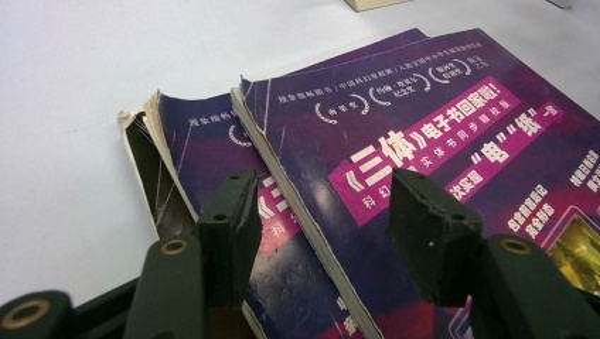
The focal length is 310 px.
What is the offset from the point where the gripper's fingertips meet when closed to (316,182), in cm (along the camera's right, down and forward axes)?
(-0.3, -0.2, 0.9)

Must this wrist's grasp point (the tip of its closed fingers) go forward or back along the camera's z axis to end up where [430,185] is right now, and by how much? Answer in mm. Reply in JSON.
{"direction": "back", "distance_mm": 28}

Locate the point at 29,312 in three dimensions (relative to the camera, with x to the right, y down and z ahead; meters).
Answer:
(-0.045, 0.024, 0.051)

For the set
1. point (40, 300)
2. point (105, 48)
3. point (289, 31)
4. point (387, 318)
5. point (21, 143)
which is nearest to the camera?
point (40, 300)

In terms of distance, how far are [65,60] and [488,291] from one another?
22.6cm

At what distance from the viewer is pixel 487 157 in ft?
0.484

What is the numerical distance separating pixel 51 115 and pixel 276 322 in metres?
0.152

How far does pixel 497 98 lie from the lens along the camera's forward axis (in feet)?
0.561

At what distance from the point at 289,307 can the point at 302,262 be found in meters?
0.017

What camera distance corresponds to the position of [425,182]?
0.284ft

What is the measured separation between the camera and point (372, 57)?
0.176 meters

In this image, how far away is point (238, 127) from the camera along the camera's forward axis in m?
0.143

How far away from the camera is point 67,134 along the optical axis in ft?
0.491

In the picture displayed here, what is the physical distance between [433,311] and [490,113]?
0.113 m

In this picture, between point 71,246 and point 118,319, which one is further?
point 71,246

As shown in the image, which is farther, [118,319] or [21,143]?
[21,143]

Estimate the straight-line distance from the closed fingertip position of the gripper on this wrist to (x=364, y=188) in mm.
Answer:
21

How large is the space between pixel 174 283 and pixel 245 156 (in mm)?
84

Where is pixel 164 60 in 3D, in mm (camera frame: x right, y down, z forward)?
(-82, -67, 185)

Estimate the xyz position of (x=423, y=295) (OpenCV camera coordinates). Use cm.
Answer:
(3.1, 3.2, 7.7)

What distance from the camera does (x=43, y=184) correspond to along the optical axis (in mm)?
135

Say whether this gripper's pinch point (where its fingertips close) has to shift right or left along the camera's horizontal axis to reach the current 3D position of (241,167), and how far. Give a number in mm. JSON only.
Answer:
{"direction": "left", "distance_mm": 35}

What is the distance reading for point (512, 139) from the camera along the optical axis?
0.511 ft

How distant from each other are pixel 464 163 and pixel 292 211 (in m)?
0.085

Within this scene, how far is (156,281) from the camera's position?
0.056 meters

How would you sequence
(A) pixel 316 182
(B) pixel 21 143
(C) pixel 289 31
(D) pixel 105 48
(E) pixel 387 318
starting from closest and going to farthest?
(E) pixel 387 318 → (A) pixel 316 182 → (B) pixel 21 143 → (D) pixel 105 48 → (C) pixel 289 31

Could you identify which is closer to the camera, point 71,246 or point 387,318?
point 387,318
